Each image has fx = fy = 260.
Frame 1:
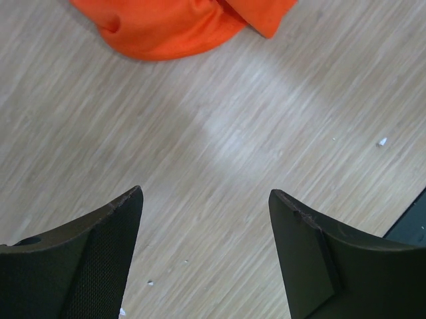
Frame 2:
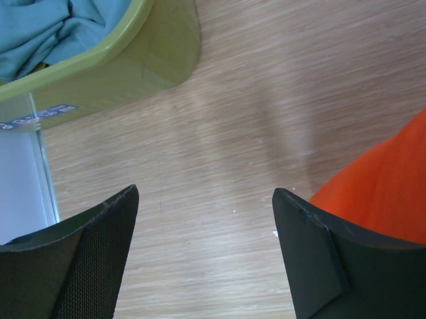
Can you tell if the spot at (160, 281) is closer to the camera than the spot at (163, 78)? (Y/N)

N.

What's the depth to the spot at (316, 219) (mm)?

Roughly 97 mm.

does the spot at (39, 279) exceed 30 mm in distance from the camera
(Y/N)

Y.

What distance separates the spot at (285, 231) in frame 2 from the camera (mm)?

Roughly 130 mm.

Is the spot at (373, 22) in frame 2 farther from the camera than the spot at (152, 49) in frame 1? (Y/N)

Y.

